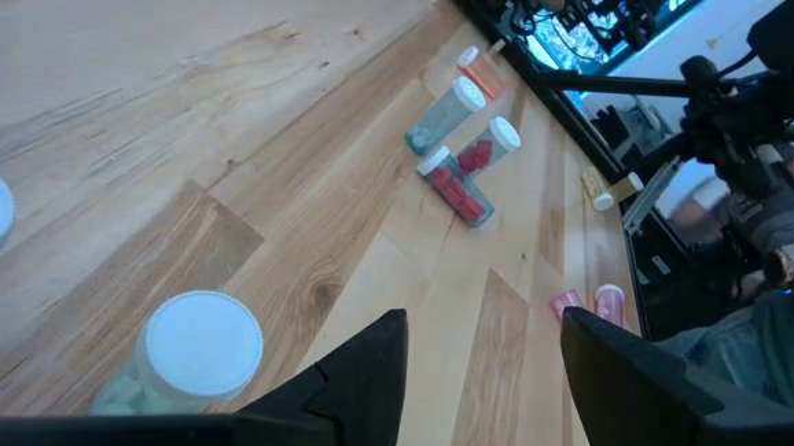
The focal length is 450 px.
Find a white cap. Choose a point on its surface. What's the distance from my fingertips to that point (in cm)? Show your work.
Where the fingertips would meet: at (485, 329), depth ≈ 11.0 cm
White cap: at (469, 94), depth ≈ 30.6 cm
Ahead = object depth - fingertip depth = 30.6 - 11.0 = 19.6 cm
Right of the fingertips ≈ 0.7 cm
Down from the fingertips ≈ -12.8 cm
Distance = sqrt(ahead^2 + right^2 + down^2) = sqrt(19.6^2 + 0.7^2 + (-12.8)^2) = 23.4 cm
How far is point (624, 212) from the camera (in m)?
0.706
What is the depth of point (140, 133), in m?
0.186
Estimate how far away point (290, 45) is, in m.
0.292
